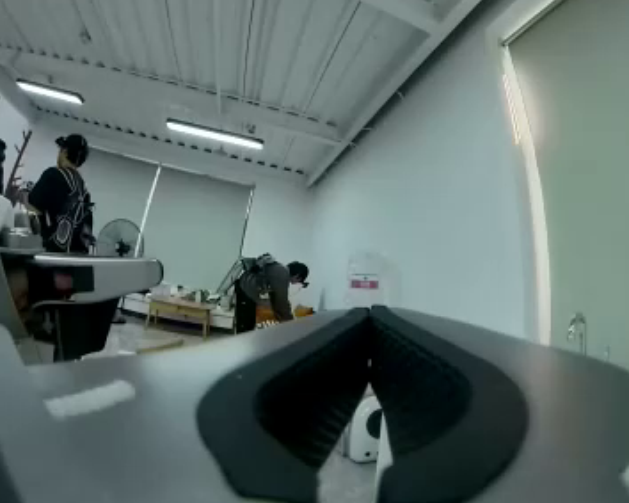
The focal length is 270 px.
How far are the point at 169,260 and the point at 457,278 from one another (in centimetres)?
454.3

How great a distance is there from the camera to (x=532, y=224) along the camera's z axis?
3.127 feet

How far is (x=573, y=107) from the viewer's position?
743 millimetres

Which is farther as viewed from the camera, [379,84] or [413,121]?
[379,84]

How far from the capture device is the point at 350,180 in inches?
121.10

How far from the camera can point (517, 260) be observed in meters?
0.94

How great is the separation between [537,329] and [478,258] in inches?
16.48

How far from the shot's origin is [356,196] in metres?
2.84

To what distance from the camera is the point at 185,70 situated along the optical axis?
2346 mm

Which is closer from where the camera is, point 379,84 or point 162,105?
point 379,84

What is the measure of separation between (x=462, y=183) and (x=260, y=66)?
214.3 cm

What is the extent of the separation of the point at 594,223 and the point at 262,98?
3088 mm

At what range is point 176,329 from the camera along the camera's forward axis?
3999 mm

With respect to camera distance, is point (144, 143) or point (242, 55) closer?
point (242, 55)

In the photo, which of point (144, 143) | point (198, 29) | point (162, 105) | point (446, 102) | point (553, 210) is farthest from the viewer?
point (144, 143)

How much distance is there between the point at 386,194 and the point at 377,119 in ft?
3.11

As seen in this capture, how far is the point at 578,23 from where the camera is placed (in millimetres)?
589

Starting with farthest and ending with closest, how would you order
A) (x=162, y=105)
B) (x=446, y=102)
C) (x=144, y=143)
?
(x=144, y=143), (x=162, y=105), (x=446, y=102)

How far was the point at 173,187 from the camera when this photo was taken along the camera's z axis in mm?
4569

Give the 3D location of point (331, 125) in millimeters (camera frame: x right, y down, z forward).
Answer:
(170, -1538, 3062)

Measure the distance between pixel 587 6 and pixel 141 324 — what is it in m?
5.48

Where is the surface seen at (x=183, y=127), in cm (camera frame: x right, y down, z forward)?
(-158.6, -134.7, 285.1)

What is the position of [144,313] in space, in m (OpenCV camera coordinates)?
(-2.607, 1.052, 4.099)
